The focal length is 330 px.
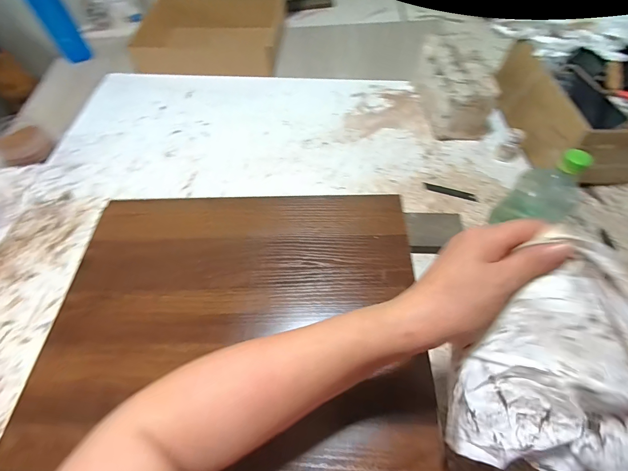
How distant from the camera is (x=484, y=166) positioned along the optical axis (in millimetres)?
683

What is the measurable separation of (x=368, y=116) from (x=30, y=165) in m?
0.741

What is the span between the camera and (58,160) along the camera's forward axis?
28.74 inches

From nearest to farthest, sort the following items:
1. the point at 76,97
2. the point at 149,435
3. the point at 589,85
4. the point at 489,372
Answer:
1. the point at 149,435
2. the point at 489,372
3. the point at 589,85
4. the point at 76,97

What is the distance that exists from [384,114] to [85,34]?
99.1cm

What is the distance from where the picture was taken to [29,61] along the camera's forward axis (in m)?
1.358

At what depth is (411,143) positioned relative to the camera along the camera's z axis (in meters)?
0.709

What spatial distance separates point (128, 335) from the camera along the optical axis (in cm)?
37.8

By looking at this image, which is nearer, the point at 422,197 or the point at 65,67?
the point at 422,197

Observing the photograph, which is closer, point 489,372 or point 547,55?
point 489,372

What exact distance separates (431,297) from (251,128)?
646mm

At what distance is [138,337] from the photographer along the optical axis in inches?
14.87

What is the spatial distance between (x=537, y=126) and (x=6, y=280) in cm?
101.3

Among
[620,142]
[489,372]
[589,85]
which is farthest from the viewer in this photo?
[589,85]

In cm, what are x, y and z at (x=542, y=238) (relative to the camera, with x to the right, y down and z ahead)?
(15.3, 0.2, 22.4)

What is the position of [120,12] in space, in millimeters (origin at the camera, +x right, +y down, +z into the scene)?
(-624, -720, 1079)

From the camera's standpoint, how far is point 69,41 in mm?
918

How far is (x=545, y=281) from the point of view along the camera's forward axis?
22.8 cm

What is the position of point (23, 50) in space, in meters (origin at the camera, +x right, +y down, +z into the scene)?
(-1.155, -0.736, 1.328)

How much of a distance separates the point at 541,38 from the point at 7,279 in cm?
108.4

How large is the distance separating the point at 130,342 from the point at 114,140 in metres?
0.553

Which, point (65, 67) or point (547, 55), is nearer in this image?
point (547, 55)

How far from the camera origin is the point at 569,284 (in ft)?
0.742
